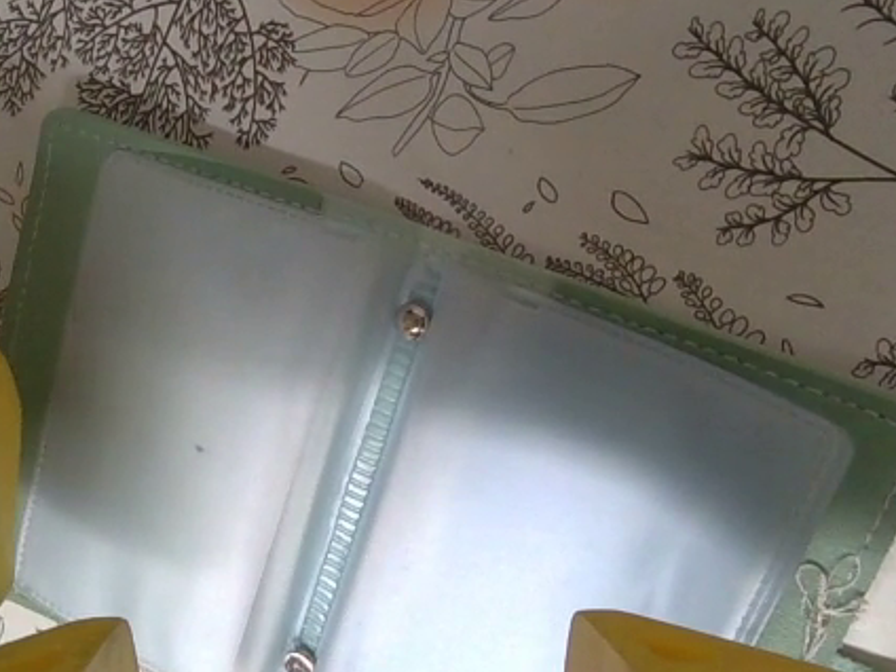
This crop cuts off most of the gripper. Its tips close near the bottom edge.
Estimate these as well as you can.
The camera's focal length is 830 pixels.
Question: Is the card holder at [343, 449] positioned less than 6.2 inches from the arm's fingertips?
Answer: yep

